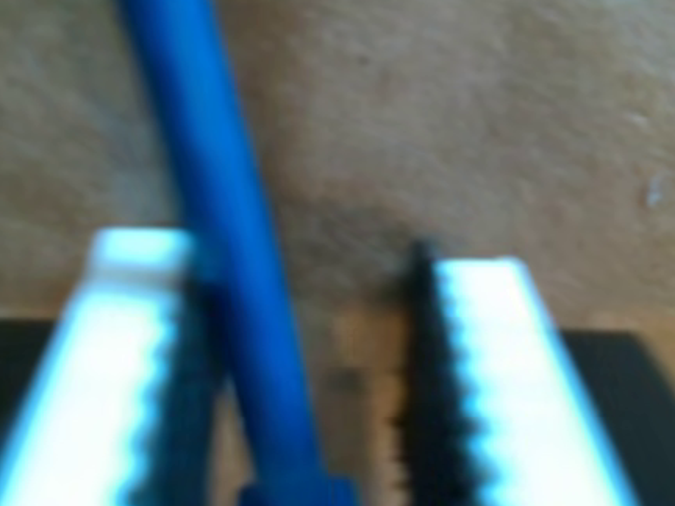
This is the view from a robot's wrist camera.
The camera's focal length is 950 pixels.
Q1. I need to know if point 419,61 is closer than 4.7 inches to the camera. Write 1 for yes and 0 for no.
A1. 1

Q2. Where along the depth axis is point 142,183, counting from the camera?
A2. 3.5 inches

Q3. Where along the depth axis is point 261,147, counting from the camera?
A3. 3.4 inches

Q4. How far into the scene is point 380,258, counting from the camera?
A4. 3.5 inches

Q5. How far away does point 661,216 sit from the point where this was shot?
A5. 3.5 inches

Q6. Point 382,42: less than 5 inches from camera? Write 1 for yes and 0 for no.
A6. 1

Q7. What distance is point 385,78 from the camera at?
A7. 3.3 inches

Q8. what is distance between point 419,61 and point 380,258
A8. 0.7 inches

